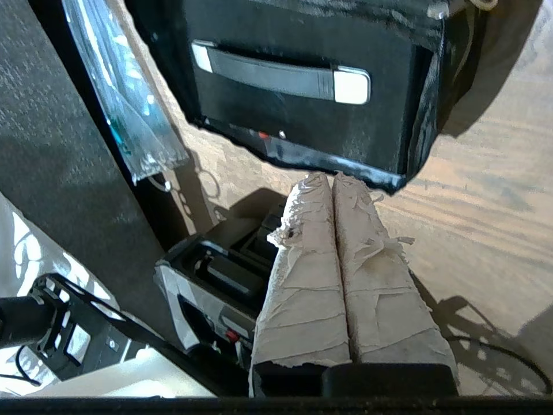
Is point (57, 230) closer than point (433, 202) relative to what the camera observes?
No

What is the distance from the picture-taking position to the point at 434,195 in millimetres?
499

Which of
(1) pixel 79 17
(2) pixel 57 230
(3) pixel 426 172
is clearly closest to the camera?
(3) pixel 426 172

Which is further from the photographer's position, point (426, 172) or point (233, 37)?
point (426, 172)

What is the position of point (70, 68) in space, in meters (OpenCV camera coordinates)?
(-0.395, -0.266, 0.733)

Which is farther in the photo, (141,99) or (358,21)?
(141,99)

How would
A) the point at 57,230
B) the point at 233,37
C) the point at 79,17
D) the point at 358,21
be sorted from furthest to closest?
1. the point at 57,230
2. the point at 79,17
3. the point at 233,37
4. the point at 358,21

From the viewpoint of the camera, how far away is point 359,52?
25.3 cm

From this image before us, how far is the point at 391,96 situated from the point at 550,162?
241 mm

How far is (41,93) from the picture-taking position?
689 mm

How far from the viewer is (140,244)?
1019 millimetres

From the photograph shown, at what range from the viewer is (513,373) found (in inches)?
25.00

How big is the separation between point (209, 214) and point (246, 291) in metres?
0.483

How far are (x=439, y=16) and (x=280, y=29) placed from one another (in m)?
0.120

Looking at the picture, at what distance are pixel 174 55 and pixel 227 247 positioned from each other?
1.176ft

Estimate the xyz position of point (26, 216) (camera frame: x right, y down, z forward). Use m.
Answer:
(-0.488, 0.018, 0.749)

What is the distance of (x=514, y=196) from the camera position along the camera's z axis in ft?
1.401

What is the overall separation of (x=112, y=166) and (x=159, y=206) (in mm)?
213

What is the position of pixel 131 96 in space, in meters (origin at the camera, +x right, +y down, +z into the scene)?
(-0.278, -0.213, 0.730)

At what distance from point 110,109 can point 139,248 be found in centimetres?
41.5

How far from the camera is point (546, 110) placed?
0.351m

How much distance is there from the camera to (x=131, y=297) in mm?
1063

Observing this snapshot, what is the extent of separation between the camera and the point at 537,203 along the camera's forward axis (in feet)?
1.354
